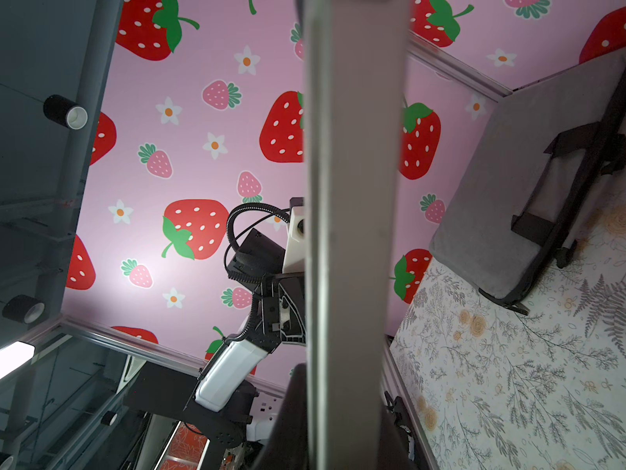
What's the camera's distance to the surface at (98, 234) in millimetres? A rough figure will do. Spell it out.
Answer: Seven hundred seventy millimetres.
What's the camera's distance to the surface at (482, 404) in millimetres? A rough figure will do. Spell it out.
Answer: Four hundred eighteen millimetres.
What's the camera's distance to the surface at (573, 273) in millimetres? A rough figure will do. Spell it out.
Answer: Three hundred forty-nine millimetres.
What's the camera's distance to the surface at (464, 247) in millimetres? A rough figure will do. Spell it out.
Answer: Five hundred forty-eight millimetres.
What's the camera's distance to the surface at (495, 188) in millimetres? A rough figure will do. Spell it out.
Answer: Five hundred fifteen millimetres.
